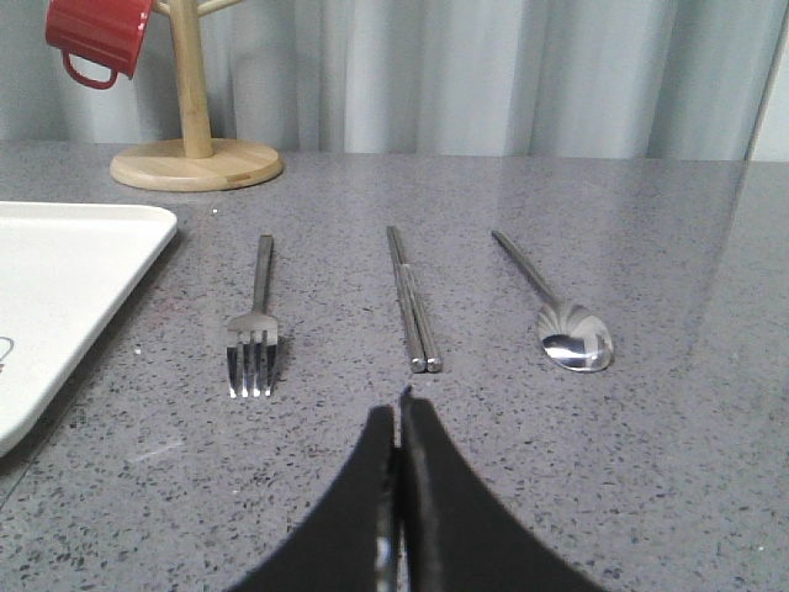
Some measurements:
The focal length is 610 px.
[request] If the camera were rotated 180 degrees about its viewing axis, would the fork located at (x=253, y=332) appear to the left of the gripper?
[reply] No.
[request] After turning the printed photo 180 degrees, which side of the spoon located at (x=573, y=336) is the fork located at (x=253, y=332) on, right or left?
[reply] Right.
[request] To tap the spoon located at (x=573, y=336) on the edge farthest from the gripper, which edge should the gripper aim for, right or left as seen by the camera?
[reply] Right.
